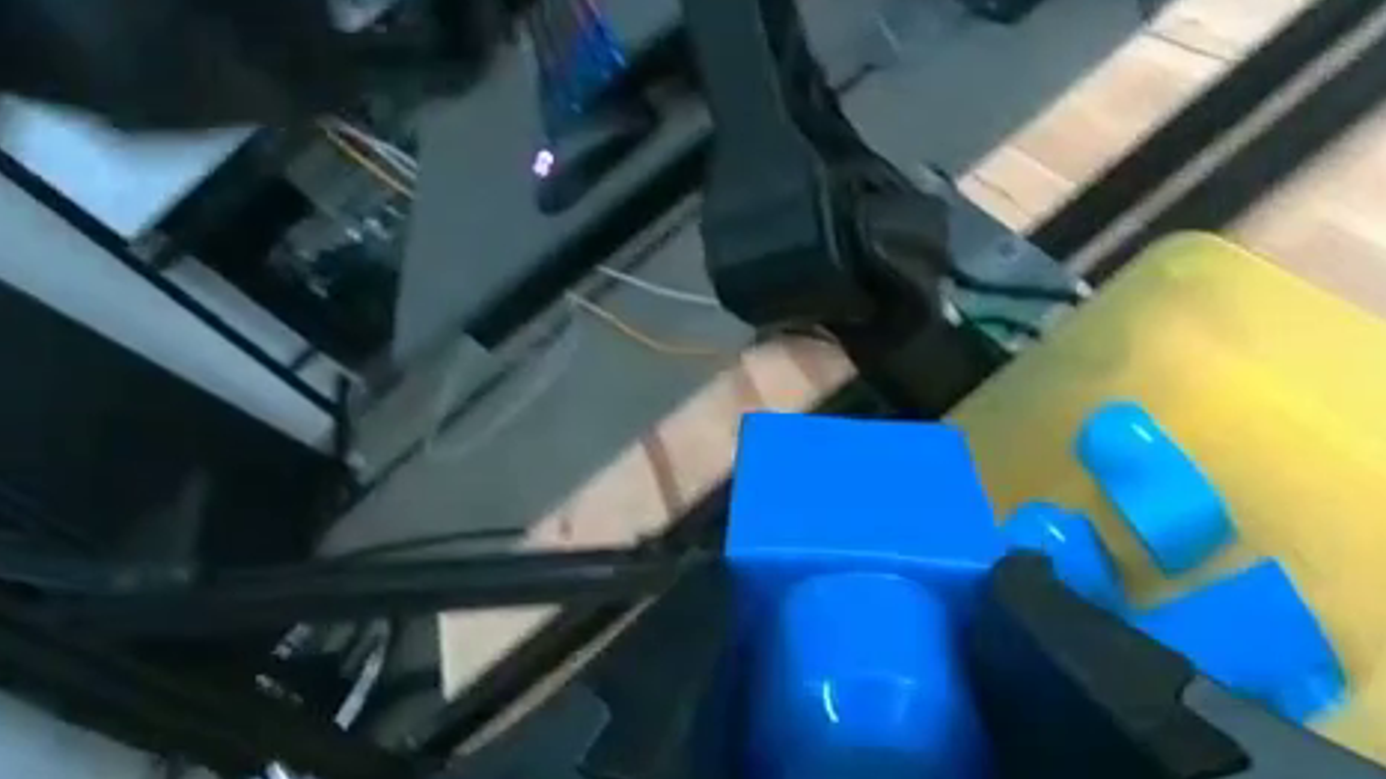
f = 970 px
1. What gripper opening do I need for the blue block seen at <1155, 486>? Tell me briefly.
The span of the blue block seen at <1155, 486> from edge to edge is 31 mm.
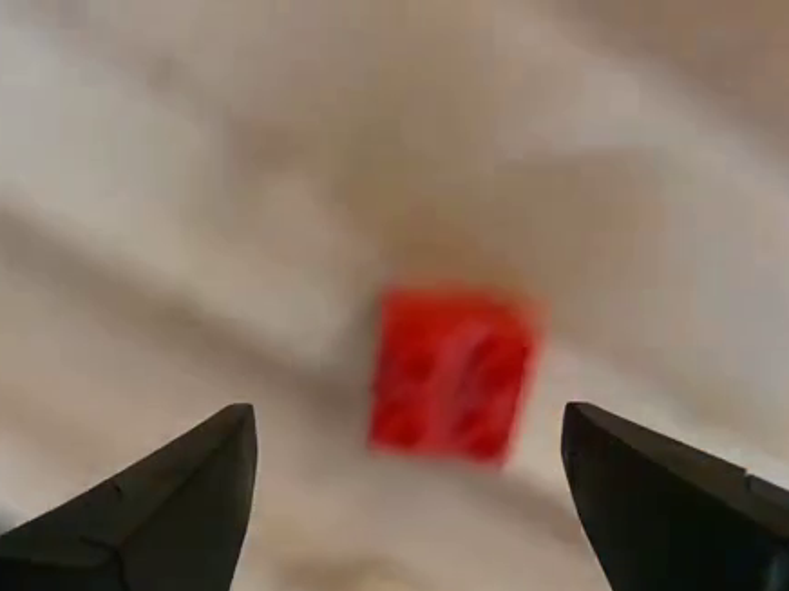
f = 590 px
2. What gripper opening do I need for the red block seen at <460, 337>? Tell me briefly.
The span of the red block seen at <460, 337> from edge to edge is 31 mm.
